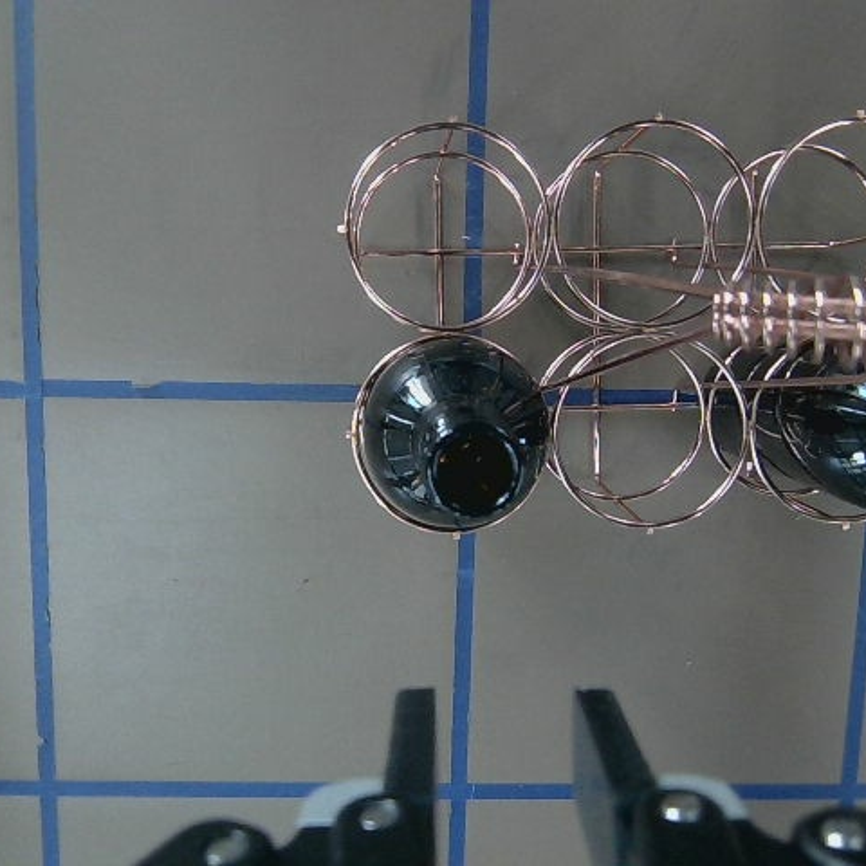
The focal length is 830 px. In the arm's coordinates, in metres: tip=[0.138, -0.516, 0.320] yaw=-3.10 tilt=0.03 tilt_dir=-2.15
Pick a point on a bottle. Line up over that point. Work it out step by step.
Bottle: pixel (451, 419)
Going straight down, the gripper lands at: (456, 495)
Offset right in the picture ~ -0.007 m
Offset up in the picture ~ 0.057 m
Picture right, in the arm's axes = (cos(yaw), sin(yaw)) = (cos(-3.10), sin(-3.10)) = (-0.999, -0.042)
Picture up, in the arm's axes = (-sin(yaw), cos(yaw)) = (0.042, -0.999)
Move = offset right * picture right + offset up * picture up = -0.007 * (-0.999, -0.042) + 0.057 * (0.042, -0.999) = (0.009, -0.057) m
Target = tip + move = (0.138, -0.516) + (0.009, -0.057) = (0.147, -0.573) m
Length of the move = sqrt(0.009**2 + (-0.057)**2) = 0.058 m
Lined up already (within 0.02 m)? 0.058 >= 0.02, so no
